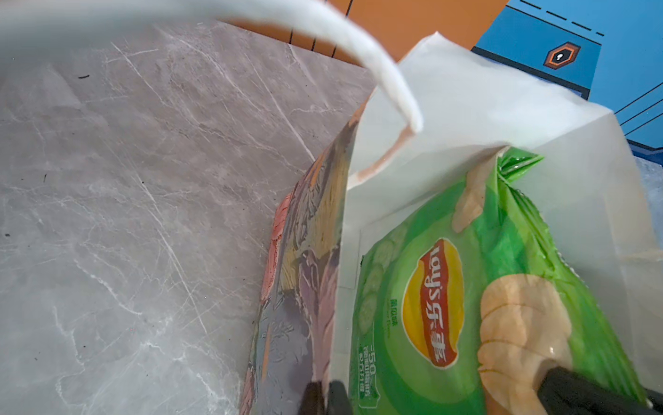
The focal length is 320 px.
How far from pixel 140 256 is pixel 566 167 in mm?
378

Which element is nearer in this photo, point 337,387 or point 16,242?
point 337,387

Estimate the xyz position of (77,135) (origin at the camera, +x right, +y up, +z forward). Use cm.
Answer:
(-29.1, 7.6, 36.0)

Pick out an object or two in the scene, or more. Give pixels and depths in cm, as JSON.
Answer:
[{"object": "green crisp packet", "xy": [447, 314], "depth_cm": 18.5}]

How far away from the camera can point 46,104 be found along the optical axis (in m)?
0.363

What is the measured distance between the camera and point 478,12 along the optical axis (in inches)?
18.14

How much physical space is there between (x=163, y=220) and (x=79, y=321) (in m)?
0.117

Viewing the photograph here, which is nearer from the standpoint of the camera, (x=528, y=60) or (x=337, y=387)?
(x=337, y=387)

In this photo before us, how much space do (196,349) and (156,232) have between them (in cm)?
12.6

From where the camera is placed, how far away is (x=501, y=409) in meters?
0.144

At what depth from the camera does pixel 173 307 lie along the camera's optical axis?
0.323 m

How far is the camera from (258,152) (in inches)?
16.44

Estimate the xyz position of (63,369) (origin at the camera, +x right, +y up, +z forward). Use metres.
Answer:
(-0.245, -0.139, 0.279)

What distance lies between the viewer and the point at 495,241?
0.169 metres

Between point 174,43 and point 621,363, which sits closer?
point 621,363

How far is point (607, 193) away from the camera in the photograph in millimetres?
172

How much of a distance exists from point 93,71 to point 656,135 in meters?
0.966

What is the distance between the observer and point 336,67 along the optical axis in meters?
0.514
